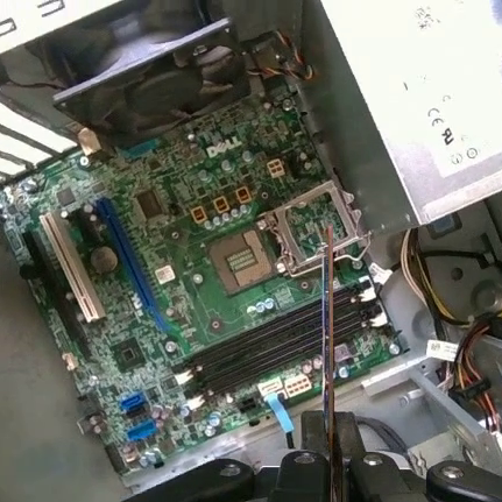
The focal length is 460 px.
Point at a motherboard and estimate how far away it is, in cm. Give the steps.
Position in the image: (168, 255)
Edge pixels: (54, 334), (357, 212)
Apparent size = √((357 − 54)² + (334 − 212)²) = 327 px
Physical size ≈ 24.9 cm
Depth = focal length × physical size / apparent size = 460 × 24.9 / 327 = 35.0 cm
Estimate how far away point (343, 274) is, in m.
0.352
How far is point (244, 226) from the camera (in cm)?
35.0
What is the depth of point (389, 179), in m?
0.226
